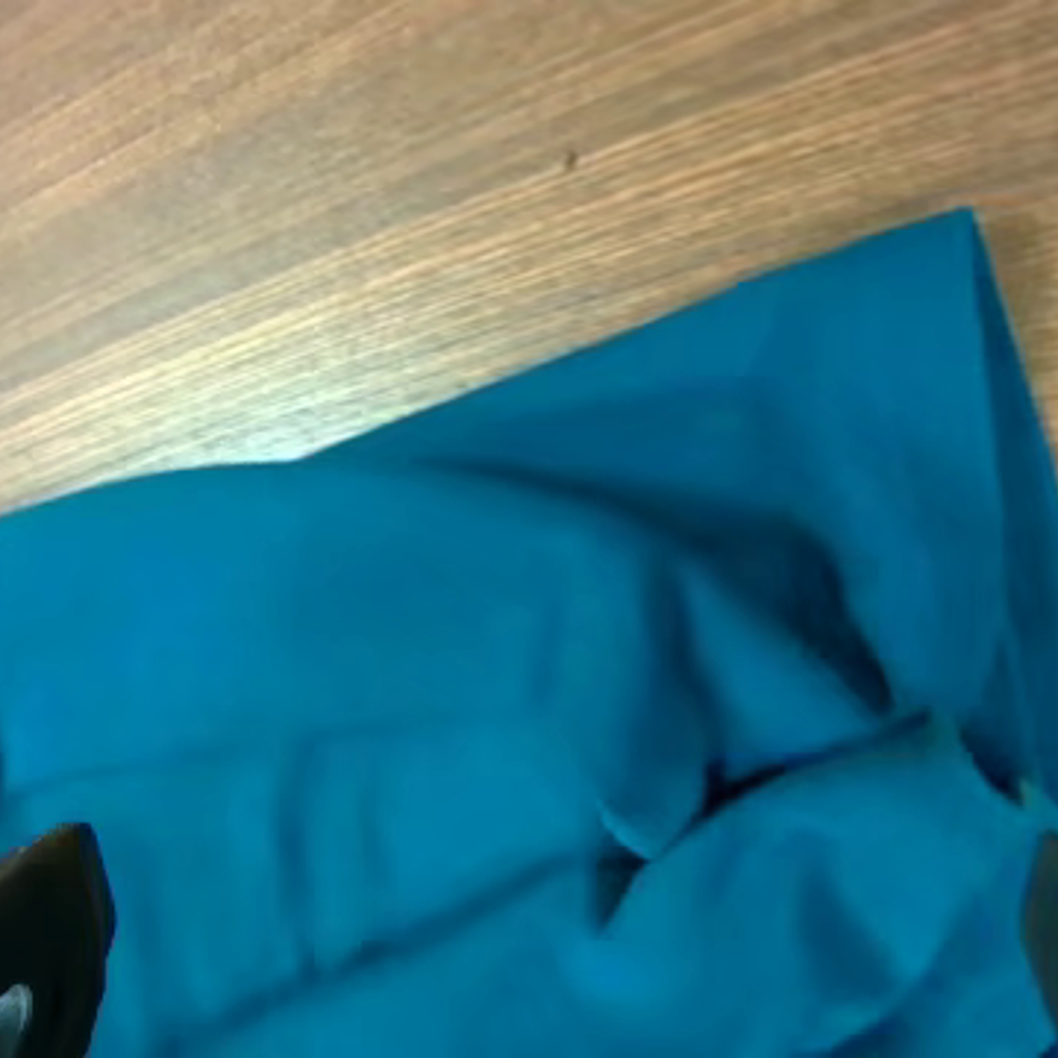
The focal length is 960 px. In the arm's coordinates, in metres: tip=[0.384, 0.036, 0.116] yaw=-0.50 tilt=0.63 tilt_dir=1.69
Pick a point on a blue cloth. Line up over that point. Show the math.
Blue cloth: pixel (568, 718)
Where the gripper would land: (806, 729)
Error right in the picture ≈ -0.055 m
Error up in the picture ≈ 0.000 m
Picture right, in the arm's axes = (cos(yaw), sin(yaw)) = (cos(-0.50), sin(-0.50)) = (0.878, -0.479)
Picture up, in the arm's axes = (-sin(yaw), cos(yaw)) = (0.479, 0.878)
Move = error right × picture right + error up × picture up = -0.055 × (0.878, -0.479) + 0.000 × (0.479, 0.878) = (-0.048, 0.026) m
Goal = tip + move = (0.384, 0.036) + (-0.048, 0.026) = (0.336, 0.062) m
Distance to move = √((-0.048)² + 0.026²) = 0.055 m
Lined up before moving (within 0.02 m)? 0.055 ≥ 0.02, so no
